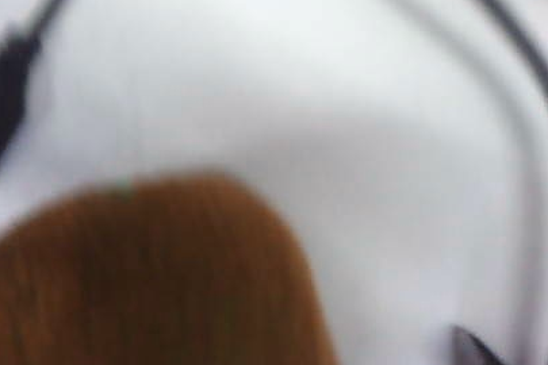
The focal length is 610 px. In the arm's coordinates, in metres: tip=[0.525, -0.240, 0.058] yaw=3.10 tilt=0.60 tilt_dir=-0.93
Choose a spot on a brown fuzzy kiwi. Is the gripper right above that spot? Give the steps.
Brown fuzzy kiwi: pixel (152, 302)
Going straight down, the gripper lands at: (219, 343)
Error right in the picture ~ -0.002 m
Error up in the picture ~ 0.011 m
Picture right, in the arm's axes = (cos(yaw), sin(yaw)) = (cos(3.10), sin(3.10)) = (-0.999, 0.042)
Picture up, in the arm's axes = (-sin(yaw), cos(yaw)) = (-0.042, -0.999)
Move = error right * picture right + error up * picture up = -0.002 * (-0.999, 0.042) + 0.011 * (-0.042, -0.999) = (0.002, -0.011) m
Goal = tip + move = (0.525, -0.240) + (0.002, -0.011) = (0.527, -0.251) m
Length of the move = sqrt(0.002**2 + (-0.011)**2) = 0.011 m
Lined up (within 0.02 m)? 0.011 < 0.02, so yes
